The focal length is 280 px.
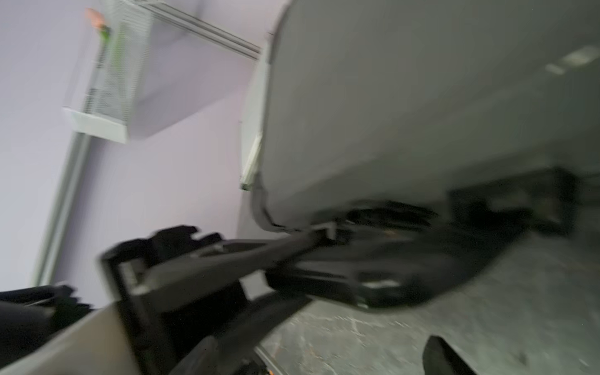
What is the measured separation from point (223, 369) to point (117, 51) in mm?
767

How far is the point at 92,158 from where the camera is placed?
2.381 ft

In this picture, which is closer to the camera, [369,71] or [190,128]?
[369,71]

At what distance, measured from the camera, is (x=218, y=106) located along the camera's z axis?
861 millimetres

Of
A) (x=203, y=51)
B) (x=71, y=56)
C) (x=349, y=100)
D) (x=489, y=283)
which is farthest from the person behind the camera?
(x=203, y=51)

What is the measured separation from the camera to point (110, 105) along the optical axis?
642mm

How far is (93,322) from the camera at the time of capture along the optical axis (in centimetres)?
11.3

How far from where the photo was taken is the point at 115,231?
2.352 feet

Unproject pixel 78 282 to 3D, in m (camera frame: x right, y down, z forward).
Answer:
(-0.502, 0.204, 0.675)

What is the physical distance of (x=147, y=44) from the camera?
69.3 cm

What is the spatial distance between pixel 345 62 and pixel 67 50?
87.3 cm

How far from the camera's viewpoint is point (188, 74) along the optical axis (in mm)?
847

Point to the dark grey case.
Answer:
(459, 81)

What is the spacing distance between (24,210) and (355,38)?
0.820 meters

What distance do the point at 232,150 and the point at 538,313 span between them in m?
0.806

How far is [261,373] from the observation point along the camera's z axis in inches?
16.09

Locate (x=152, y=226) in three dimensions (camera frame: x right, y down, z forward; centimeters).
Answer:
(-37.5, 9.5, 74.8)

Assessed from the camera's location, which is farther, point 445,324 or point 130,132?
point 130,132
